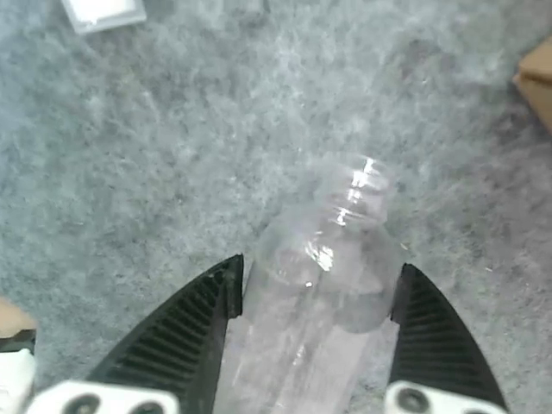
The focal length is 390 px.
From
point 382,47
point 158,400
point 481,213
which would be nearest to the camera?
point 158,400

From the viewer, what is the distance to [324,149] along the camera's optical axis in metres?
0.118

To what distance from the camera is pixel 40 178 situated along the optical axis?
123 mm

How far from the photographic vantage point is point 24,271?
0.448 feet

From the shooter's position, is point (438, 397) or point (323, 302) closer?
point (438, 397)

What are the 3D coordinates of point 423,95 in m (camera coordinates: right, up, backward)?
(0.040, 0.032, -0.111)

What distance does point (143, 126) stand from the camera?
0.380 feet

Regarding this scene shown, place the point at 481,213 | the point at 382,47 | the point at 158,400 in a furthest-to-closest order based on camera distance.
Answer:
the point at 481,213
the point at 382,47
the point at 158,400

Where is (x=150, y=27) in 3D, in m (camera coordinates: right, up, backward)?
(-0.036, 0.048, -0.104)

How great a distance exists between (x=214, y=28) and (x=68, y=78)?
4.4cm

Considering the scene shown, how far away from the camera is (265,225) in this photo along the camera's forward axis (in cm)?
12.9

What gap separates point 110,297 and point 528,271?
0.149m

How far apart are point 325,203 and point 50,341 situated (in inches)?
4.66

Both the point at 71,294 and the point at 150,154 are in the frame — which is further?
the point at 71,294

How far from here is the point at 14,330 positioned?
0.151 metres

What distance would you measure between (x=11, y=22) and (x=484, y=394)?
0.476ft

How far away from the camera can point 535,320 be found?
14.6 cm

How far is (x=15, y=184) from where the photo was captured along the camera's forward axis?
0.123 meters

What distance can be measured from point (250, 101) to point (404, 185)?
54mm

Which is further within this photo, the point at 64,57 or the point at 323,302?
the point at 323,302

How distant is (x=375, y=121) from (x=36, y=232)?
11.6 cm

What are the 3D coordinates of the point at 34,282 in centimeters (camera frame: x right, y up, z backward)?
(-8.9, -2.7, -13.9)

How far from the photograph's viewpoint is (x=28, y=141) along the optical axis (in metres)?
0.117
